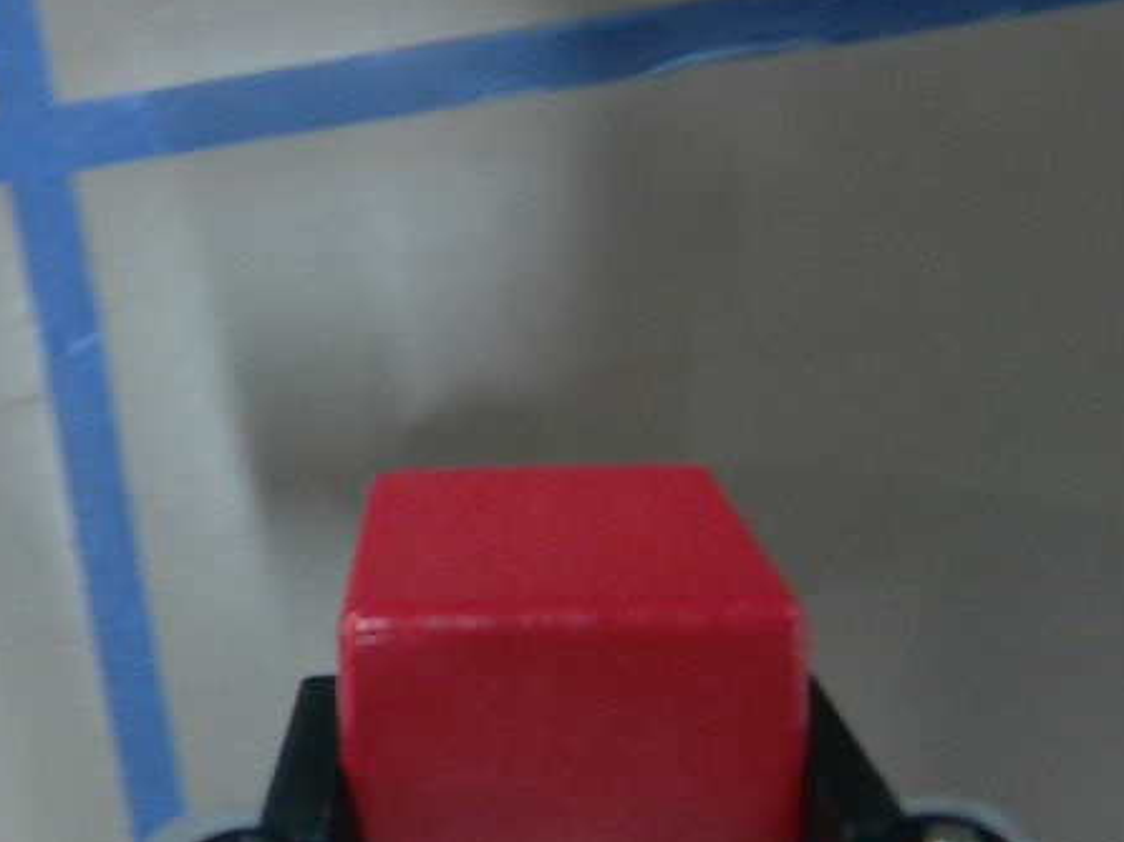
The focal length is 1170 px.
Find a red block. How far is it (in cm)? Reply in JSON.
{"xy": [575, 664], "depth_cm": 12.3}
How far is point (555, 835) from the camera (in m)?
0.125
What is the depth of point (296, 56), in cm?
17.6
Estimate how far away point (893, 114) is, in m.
0.175
